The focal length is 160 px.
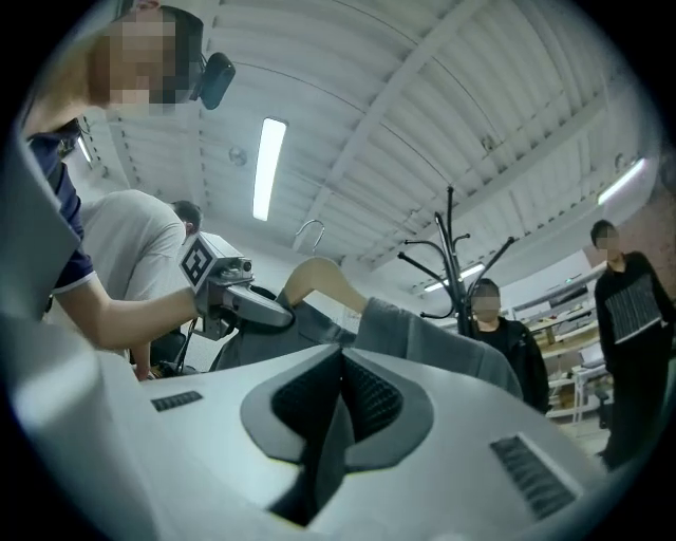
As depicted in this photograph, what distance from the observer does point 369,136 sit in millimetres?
1172

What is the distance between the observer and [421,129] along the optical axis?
1.02 m

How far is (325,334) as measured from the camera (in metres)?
0.20

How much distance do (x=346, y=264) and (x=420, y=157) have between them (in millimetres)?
1949

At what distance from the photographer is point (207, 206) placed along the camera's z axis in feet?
6.62

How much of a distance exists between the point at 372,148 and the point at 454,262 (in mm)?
1385

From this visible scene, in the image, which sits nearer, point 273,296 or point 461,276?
point 273,296

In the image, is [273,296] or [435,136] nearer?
[273,296]

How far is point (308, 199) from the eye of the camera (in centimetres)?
186.6

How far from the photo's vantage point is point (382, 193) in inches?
66.58

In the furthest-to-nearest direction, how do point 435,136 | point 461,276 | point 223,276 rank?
point 435,136 > point 461,276 > point 223,276

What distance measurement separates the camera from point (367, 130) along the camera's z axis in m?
1.04

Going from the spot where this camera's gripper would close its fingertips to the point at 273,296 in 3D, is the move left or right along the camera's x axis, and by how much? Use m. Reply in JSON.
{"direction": "left", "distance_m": 0.097}

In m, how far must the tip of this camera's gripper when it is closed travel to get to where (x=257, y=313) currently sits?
0.12

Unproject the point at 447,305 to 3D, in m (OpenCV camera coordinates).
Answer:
(2.712, 0.949, 3.543)

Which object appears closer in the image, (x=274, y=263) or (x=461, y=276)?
(x=461, y=276)

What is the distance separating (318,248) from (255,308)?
8.667ft

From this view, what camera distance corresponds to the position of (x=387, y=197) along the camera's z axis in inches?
67.63

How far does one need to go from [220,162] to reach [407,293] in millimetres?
3979

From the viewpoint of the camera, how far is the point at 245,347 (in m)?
0.19

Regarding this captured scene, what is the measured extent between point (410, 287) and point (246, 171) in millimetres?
3701

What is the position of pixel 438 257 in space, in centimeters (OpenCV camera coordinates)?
(173.5, -19.9, 254.2)

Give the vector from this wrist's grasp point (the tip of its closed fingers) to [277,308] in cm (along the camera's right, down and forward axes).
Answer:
(-7.3, -0.3, 8.3)

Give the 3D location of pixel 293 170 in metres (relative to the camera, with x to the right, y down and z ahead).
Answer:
(-0.515, -1.066, 1.532)

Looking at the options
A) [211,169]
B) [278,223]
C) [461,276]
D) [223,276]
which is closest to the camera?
[223,276]

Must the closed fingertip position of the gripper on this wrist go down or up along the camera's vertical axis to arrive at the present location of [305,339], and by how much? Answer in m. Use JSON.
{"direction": "down", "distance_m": 0.038}

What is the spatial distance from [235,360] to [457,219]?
7.347 feet
